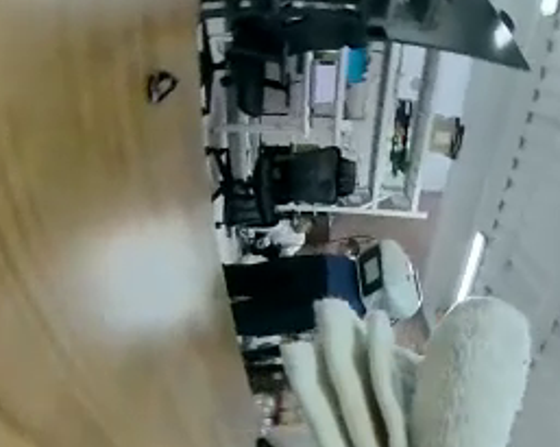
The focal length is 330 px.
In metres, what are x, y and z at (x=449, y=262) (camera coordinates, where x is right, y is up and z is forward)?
(2.311, -0.450, 4.197)

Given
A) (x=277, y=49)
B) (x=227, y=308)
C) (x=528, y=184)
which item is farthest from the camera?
(x=528, y=184)

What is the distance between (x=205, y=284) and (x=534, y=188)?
3400 mm

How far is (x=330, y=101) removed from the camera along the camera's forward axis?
115.85 inches

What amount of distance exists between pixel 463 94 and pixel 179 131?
441.7cm

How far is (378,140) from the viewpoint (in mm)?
3340

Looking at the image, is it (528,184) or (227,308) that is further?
(528,184)

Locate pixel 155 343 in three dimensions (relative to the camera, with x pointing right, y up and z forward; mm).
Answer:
(-123, -105, 316)

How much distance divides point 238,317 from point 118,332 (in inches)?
53.55

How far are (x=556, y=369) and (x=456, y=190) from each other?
8.477 ft

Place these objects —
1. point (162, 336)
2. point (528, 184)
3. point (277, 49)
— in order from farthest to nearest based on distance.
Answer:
point (528, 184) > point (277, 49) > point (162, 336)

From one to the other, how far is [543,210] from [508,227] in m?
0.636

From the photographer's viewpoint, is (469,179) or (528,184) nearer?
(528,184)

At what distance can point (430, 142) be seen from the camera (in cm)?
312.7

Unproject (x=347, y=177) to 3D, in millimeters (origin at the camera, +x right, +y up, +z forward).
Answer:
(570, 414, 2992)

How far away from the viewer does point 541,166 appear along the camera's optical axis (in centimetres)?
262.7

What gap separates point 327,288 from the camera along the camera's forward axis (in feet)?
4.800

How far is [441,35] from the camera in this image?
1324 mm

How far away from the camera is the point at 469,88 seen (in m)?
3.536

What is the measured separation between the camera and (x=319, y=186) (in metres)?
2.990

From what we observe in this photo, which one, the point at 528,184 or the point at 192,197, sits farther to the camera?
the point at 528,184

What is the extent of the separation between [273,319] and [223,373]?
40.52 inches

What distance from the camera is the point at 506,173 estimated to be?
3244 mm
